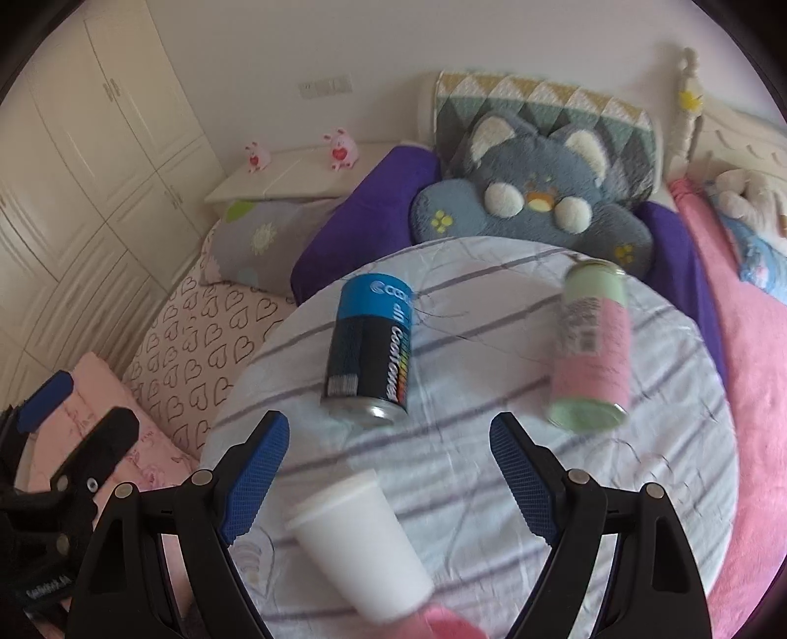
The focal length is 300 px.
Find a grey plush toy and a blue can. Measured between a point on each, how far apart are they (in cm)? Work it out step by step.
Grey plush toy: pixel (534, 187), depth ≈ 61.7 cm
Blue can: pixel (364, 389), depth ≈ 20.1 cm
Offset in the image plane ≈ 55.0 cm
Depth offset = 61.7 - 20.1 = 41.6 cm
Distance = √(offset in the image plane² + depth offset²) = √(55.0² + 41.6²) = 69.0 cm
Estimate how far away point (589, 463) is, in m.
0.19
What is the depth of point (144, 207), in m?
1.15
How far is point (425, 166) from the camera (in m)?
0.76
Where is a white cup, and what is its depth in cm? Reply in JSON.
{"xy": [345, 527], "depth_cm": 15.1}
